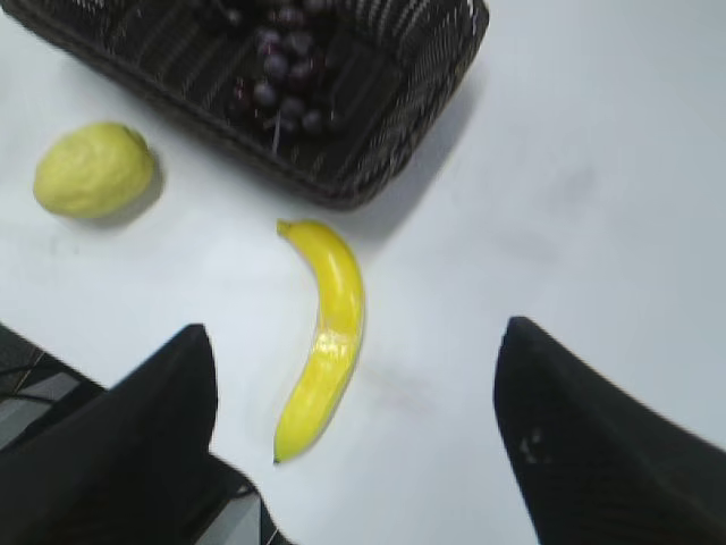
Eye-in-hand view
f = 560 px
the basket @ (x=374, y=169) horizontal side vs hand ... Right.
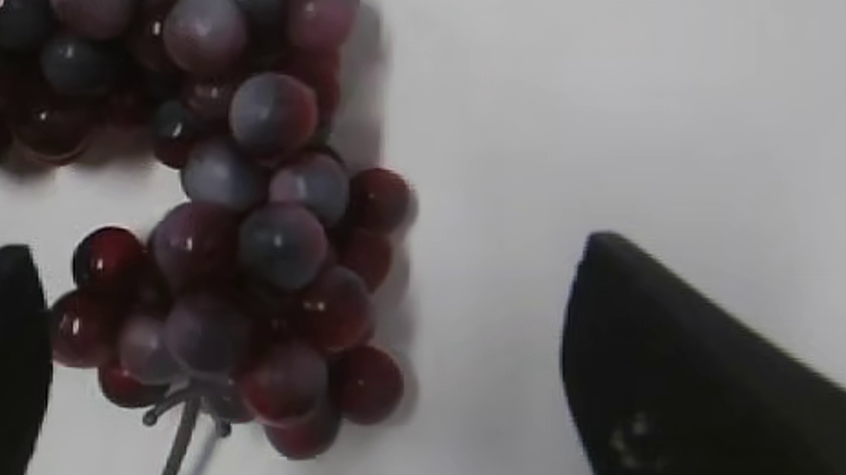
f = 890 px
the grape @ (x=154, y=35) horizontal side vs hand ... Left.
